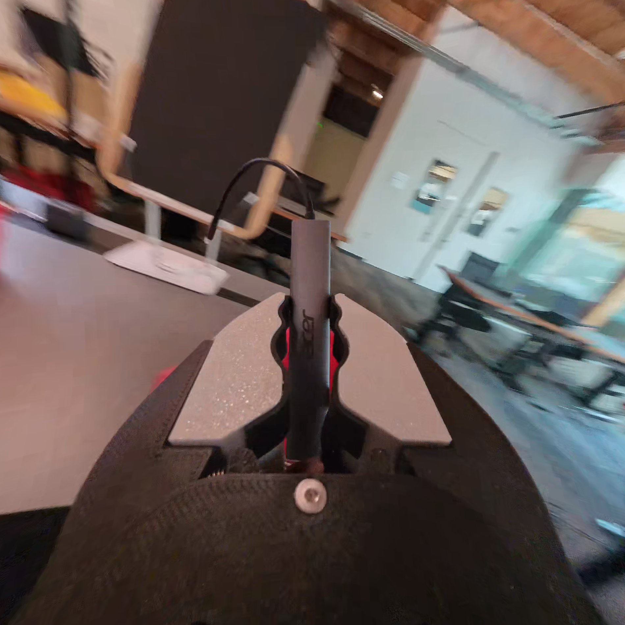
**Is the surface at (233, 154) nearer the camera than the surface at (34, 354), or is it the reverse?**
The surface at (34, 354).

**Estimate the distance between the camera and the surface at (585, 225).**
About 420.8cm.

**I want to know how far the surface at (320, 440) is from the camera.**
About 13.5cm.

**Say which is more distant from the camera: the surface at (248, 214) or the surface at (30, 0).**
The surface at (30, 0).

